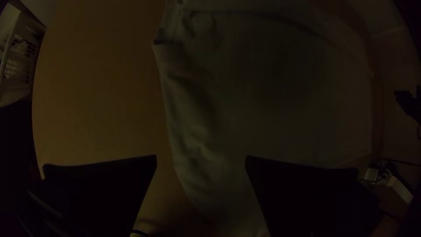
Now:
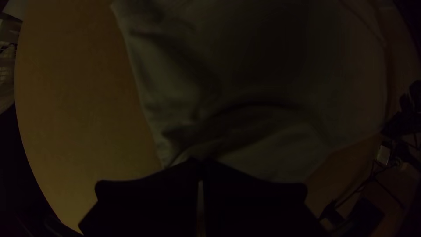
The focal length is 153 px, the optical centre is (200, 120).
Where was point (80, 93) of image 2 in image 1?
[113, 113]
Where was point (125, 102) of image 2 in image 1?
[155, 127]
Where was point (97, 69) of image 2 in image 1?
[132, 96]
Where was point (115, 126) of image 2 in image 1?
[143, 145]
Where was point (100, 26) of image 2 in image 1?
[136, 60]
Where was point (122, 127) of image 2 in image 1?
[150, 146]
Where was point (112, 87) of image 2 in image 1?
[145, 114]
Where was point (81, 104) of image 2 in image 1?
[113, 123]
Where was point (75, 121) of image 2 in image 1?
[104, 136]
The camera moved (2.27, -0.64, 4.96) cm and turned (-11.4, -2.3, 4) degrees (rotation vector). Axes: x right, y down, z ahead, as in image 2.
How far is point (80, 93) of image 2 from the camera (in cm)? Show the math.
In image 1: (113, 113)
Lens distortion: too large to triangulate
Estimated depth ≈ 12.2 cm
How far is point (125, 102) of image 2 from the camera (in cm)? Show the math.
In image 1: (155, 127)
Lens distortion: too large to triangulate
Estimated depth ≈ 13.0 cm
